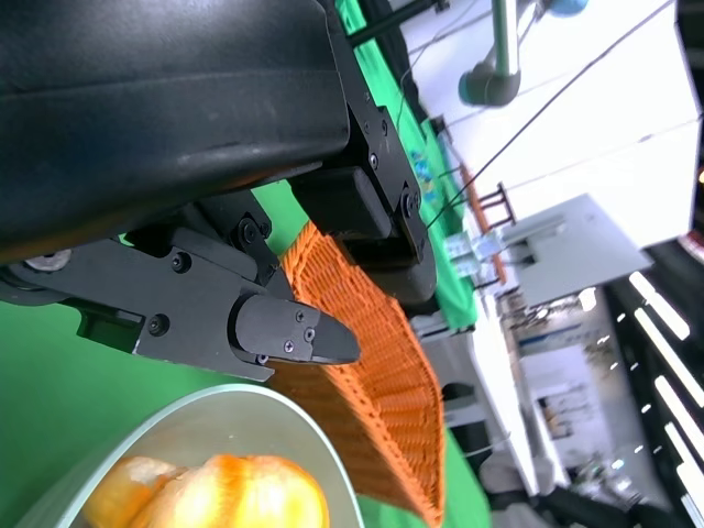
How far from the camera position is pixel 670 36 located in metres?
1.611

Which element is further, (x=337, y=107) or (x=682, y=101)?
(x=682, y=101)

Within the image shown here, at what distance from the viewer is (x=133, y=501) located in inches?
6.31

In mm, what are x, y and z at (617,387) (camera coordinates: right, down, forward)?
(3282, 1557, 5415)

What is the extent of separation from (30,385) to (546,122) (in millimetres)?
1950

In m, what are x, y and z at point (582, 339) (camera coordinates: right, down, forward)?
(2.833, 0.942, 5.431)

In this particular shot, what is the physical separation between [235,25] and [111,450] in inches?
5.44

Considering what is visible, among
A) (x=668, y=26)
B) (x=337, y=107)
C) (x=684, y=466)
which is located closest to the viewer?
(x=337, y=107)

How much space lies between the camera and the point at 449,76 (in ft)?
5.692

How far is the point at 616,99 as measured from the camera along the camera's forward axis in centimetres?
170.9

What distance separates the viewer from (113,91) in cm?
5.2

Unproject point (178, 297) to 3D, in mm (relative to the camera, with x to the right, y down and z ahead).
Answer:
(-37, 7, 89)

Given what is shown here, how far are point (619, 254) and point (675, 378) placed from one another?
5185 millimetres

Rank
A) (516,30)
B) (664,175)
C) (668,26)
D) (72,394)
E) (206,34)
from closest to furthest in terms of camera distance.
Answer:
(206,34)
(72,394)
(516,30)
(668,26)
(664,175)

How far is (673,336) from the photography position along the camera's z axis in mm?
5081

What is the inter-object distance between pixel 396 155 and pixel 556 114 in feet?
6.314

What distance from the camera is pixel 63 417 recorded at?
0.219 m

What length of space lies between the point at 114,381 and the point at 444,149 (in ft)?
4.650

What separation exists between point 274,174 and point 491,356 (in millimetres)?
1294

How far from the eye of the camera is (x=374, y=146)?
0.370 ft

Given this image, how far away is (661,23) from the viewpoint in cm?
159.8

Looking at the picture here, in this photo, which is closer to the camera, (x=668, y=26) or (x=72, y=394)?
(x=72, y=394)

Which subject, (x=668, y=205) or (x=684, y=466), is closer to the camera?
(x=668, y=205)
